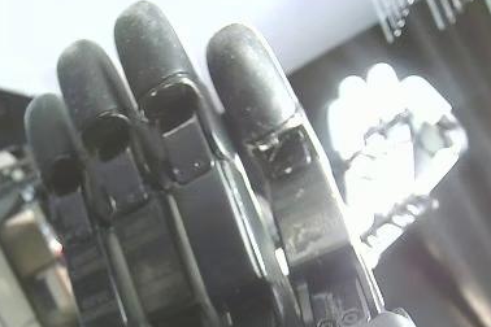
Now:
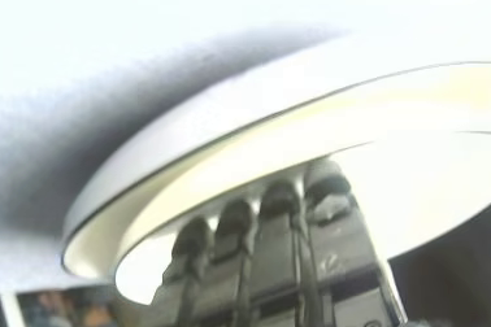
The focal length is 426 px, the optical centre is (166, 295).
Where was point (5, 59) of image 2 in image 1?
out of view
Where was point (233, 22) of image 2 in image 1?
out of view
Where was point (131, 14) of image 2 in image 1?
out of view
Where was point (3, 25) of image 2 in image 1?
out of view
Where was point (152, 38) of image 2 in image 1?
out of view
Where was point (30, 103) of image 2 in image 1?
out of view
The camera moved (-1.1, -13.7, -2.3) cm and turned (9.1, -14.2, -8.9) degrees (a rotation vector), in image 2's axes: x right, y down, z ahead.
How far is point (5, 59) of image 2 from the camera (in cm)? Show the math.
Same point in image 1: out of view, so can't triangulate
Depth: about 9.9 cm
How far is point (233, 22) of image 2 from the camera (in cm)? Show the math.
Same point in image 1: out of view, so can't triangulate
Depth: about 11.0 cm
